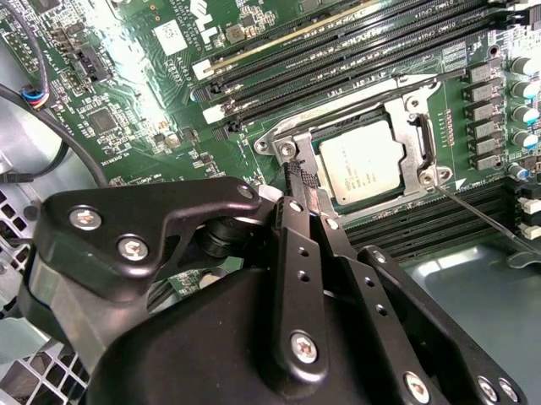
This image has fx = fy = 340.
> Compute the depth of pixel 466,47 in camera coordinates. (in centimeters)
That's 16.4 centimeters.
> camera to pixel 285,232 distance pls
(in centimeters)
That's 10.4 centimeters.
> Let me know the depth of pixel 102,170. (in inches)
About 7.5 inches.
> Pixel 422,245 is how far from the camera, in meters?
Its depth is about 0.221 meters.
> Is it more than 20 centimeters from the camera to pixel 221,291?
no
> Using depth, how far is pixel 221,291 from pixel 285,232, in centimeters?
~3.1 centimeters
